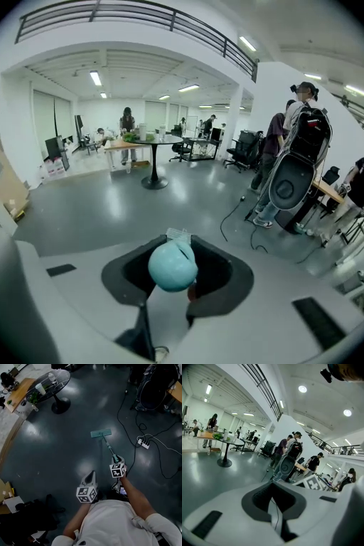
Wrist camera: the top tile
The range from the camera to the spot at pixel x=216, y=183 is 2.0 m.
The range from the camera to the spot at pixel x=87, y=200 is 1.2 m.
The distance between the lens and the spot at pixel x=193, y=140 is 2.5 m.
The actual distance between the spot at pixel x=87, y=200 and the spot at pixel x=216, y=183 is close to 2.1 m.
Depth-wise, of the spot at pixel x=138, y=168 and the spot at pixel x=228, y=85, the nearer is the spot at pixel x=138, y=168.
The spot at pixel x=176, y=127 and the spot at pixel x=216, y=235 are 3.0 m apart.
Seen from the camera, the spot at pixel x=176, y=127 lies at a depth of 3.0 m.
